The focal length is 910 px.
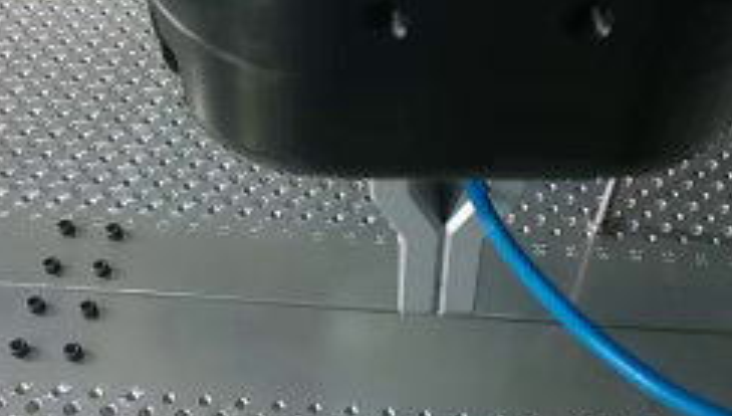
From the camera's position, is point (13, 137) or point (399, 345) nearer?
point (399, 345)

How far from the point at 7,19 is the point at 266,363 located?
38.5 cm

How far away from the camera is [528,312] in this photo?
0.54 m

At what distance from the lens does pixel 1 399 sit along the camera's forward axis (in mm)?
494

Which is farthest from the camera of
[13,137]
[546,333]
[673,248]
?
[13,137]

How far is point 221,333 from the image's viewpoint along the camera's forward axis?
1.724 ft

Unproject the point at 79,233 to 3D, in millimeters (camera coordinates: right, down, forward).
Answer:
(-179, 16, 574)

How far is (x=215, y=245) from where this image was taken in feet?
1.87

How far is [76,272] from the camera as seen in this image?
1.814 ft

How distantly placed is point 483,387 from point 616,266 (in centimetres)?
12.5

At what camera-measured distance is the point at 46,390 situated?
498 mm

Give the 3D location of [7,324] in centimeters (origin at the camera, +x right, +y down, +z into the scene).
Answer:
(-20.6, 6.7, 52.7)

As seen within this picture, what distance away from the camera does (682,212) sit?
0.60 m

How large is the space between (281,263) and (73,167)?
0.539 ft

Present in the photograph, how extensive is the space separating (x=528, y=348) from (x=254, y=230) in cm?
18.6

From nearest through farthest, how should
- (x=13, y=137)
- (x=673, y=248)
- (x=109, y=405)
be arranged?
(x=109, y=405)
(x=673, y=248)
(x=13, y=137)

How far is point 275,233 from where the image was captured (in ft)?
1.90

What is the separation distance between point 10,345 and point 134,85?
23.2cm

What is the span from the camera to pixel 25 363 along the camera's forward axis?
0.51m

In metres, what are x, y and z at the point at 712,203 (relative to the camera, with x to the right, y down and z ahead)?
(0.228, -0.003, 0.603)

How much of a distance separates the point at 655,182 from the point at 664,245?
2.21 inches

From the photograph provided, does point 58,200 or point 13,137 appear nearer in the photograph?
point 58,200

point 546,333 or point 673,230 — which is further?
point 673,230
